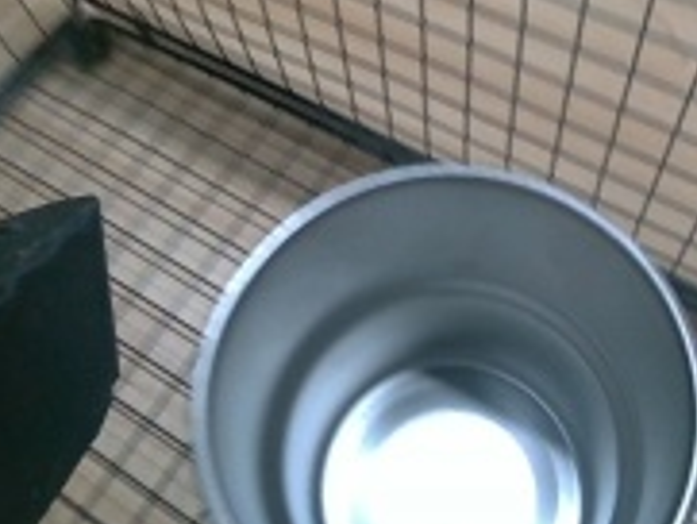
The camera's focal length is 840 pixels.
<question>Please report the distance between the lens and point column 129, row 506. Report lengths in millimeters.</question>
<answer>Approximately 221 mm.</answer>
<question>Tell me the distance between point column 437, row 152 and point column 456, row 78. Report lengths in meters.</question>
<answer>0.029 m or so.</answer>
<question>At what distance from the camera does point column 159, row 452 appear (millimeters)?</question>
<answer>That's 226 mm.</answer>
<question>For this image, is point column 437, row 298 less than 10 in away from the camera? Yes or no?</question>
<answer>Yes.</answer>
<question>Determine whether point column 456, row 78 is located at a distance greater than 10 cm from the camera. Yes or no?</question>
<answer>Yes.</answer>
